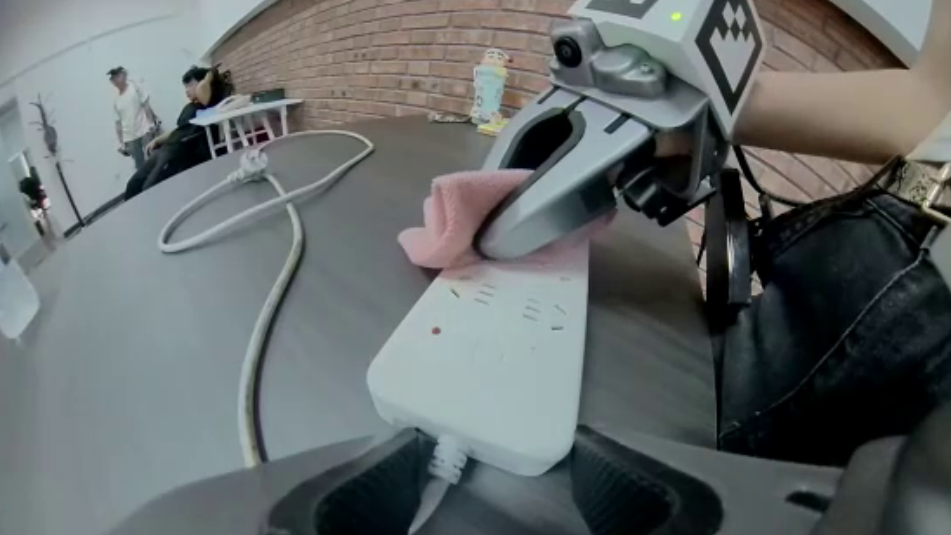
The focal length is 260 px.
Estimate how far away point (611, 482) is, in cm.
6.1
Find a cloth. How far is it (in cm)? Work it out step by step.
Location: (448, 230)
Endpoints: (422, 267), (484, 171)
Size in the image = sqrt((484 - 422)^2 + (267 - 171)^2) = 114 px
Physical size ≈ 6.0 cm
Distance from the camera = focal length * physical size / size in the image = 260 * 6.0 / 114 = 13.7 cm
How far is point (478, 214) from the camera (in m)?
0.131
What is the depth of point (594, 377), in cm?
14.4
